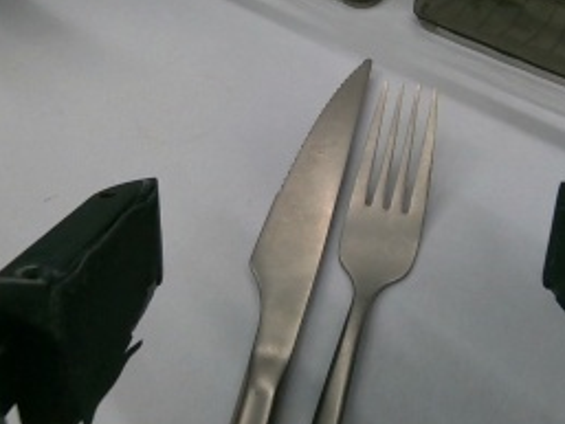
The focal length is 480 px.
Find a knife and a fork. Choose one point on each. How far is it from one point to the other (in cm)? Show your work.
Knife: at (293, 233), depth ≈ 14.9 cm
Fork: at (381, 233), depth ≈ 14.7 cm
Offset in the image plane ≈ 2.7 cm
Depth offset = 14.9 − 14.7 = 0.2 cm
Distance = √(offset in the image plane² + depth offset²) = √(2.7² + 0.2²) = 2.7 cm
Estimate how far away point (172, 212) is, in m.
0.16
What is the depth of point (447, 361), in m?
0.12
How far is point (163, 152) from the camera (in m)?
0.18
